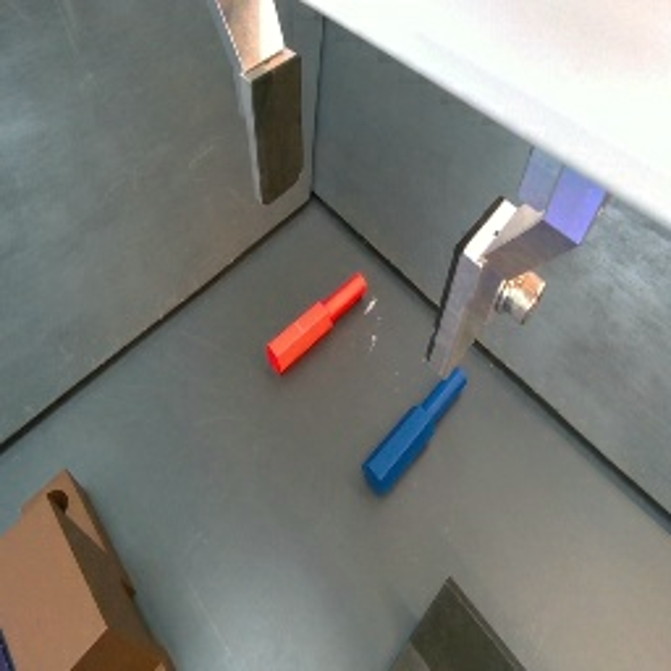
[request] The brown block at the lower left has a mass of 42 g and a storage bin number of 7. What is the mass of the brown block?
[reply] The mass of the brown block is 42 g.
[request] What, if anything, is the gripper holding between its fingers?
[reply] Nothing.
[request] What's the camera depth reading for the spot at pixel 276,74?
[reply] 15.0 centimeters.
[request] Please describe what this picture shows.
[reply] The picture shows a red peg-like piece and a blue peg-like piece lying on a dark grey surface beside grey walls, with gripper fingers above and a brown block at the lower left.
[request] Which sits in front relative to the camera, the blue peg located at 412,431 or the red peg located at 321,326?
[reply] The blue peg.
